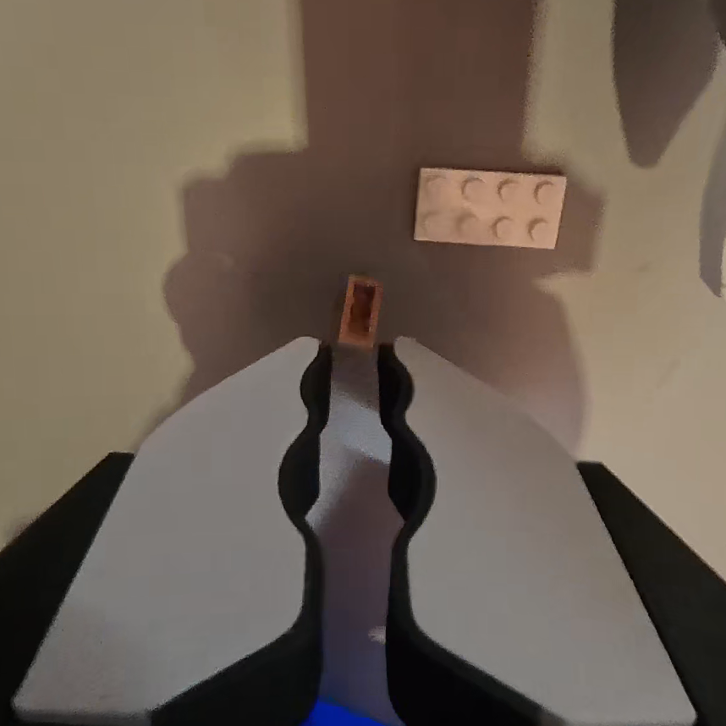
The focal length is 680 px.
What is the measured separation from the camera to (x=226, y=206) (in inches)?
6.29

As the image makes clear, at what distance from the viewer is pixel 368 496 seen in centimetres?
19.0

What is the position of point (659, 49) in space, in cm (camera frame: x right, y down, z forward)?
(6.1, -6.4, 14.3)

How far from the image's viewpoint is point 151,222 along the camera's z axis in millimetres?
162

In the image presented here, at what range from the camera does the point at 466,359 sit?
0.566 ft

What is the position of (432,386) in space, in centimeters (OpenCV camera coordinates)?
(1.1, 0.4, 11.2)

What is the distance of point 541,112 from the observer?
14.9cm

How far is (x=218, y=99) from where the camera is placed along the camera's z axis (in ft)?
0.495

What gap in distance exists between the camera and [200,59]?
0.148 metres

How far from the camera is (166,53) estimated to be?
14.8 cm

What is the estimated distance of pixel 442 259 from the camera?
0.534 feet
